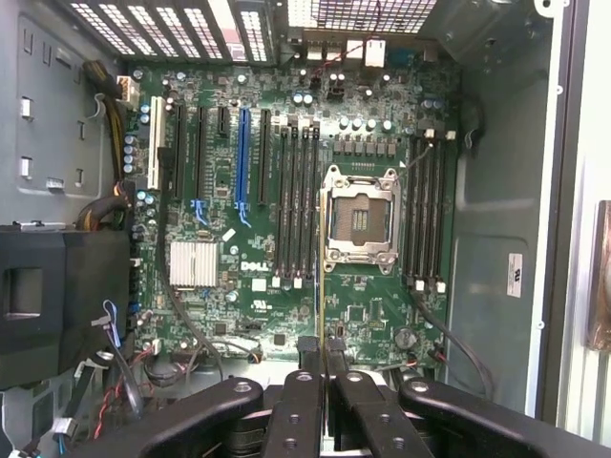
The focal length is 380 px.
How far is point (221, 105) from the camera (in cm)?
36.1
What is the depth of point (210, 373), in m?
0.374
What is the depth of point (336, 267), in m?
0.368
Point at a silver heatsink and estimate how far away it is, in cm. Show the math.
Location: (192, 264)
Endpoints: (169, 263), (217, 264)
Size in pixels = sqrt((217 - 169)^2 + (264 - 263)^2) = 48 px
Physical size ≈ 4.5 cm
Distance from the camera = focal length * physical size / size in pixels = 380 * 4.5 / 48 = 35.6 cm
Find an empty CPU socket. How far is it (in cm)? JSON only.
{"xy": [360, 218], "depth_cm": 36.4}
